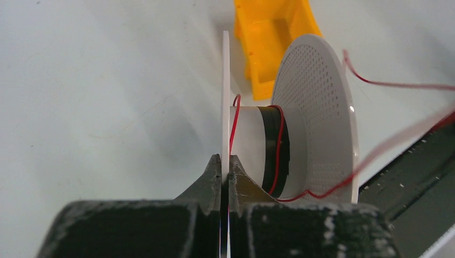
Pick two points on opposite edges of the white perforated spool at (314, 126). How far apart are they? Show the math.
True span ≈ 11.2 cm
Opposite edges: (306, 35), (321, 193)
Span in pixels = √((321 − 306)² + (193 − 35)²) = 159 px
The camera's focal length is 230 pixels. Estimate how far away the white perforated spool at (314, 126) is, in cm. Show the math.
Distance from the camera = focal length × true span / span in pixels = 230 × 11.2 / 159 = 16.2 cm
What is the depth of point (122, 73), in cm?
41.8
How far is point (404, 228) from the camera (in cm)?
35.1
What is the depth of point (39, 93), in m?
0.406
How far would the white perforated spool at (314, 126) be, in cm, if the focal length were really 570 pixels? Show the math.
Distance from the camera = focal length × true span / span in pixels = 570 × 11.2 / 159 = 40.2 cm
